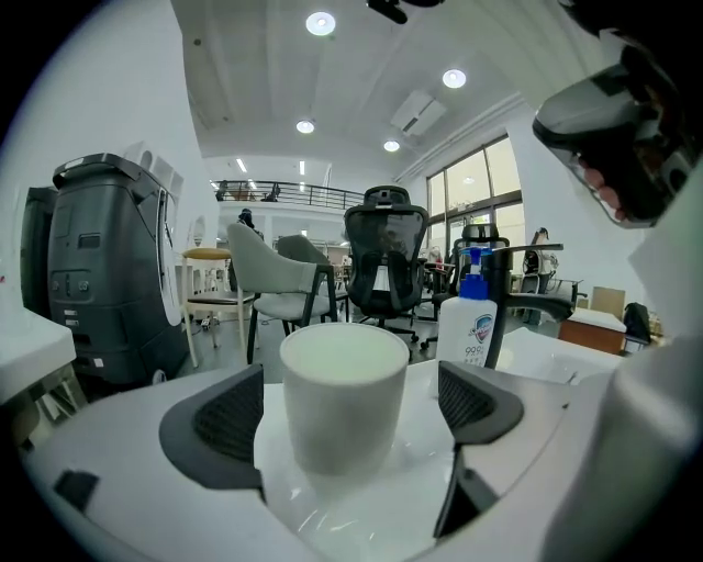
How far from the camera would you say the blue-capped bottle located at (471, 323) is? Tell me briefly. Roughly 14.2 centimetres.
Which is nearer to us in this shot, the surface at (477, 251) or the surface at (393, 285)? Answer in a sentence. The closer one is the surface at (477, 251).
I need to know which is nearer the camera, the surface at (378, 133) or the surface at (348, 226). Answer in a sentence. The surface at (348, 226) is in front.
